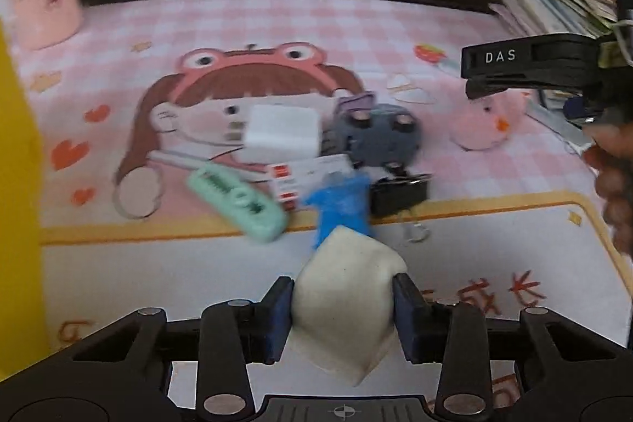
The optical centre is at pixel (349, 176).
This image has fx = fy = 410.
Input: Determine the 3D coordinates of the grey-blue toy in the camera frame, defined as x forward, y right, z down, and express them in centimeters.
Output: [27.6, 2.6, -3.7]
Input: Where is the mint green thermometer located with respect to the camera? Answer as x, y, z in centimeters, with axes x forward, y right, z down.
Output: [24.3, -6.8, 0.7]
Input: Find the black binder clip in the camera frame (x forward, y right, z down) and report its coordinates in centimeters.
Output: [26.6, 3.5, 0.4]
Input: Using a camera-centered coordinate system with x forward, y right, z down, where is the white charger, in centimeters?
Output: [27.4, -4.4, -3.7]
